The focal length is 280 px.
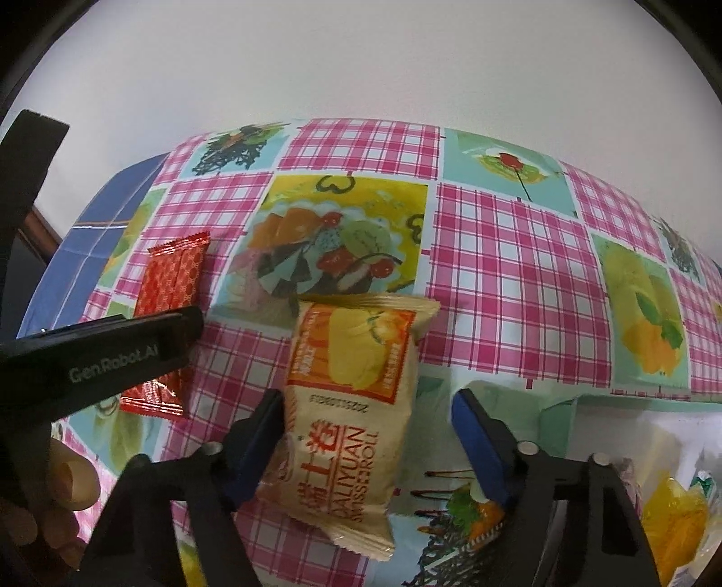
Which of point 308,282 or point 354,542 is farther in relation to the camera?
point 308,282

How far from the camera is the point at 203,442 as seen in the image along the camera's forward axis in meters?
0.115

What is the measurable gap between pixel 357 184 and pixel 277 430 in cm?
15.7

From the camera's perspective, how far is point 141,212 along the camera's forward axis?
198mm

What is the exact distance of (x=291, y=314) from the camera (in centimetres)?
14.1

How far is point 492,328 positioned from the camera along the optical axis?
0.428ft

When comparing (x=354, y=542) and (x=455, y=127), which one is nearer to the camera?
(x=354, y=542)

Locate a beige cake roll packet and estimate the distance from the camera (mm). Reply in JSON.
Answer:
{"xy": [352, 407], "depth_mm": 92}

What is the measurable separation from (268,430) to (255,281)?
9.3 cm

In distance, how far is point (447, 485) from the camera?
103mm

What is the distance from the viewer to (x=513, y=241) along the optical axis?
15.0 cm

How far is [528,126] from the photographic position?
0.173 meters

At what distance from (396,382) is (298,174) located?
0.167 meters

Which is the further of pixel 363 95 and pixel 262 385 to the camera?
pixel 363 95

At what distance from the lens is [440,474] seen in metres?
0.106

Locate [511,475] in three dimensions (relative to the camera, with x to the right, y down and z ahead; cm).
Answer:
(4.2, 4.6, 6.3)

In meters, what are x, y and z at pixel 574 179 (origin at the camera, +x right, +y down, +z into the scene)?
(0.186, -0.124, 0.173)

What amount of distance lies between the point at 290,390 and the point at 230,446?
33mm
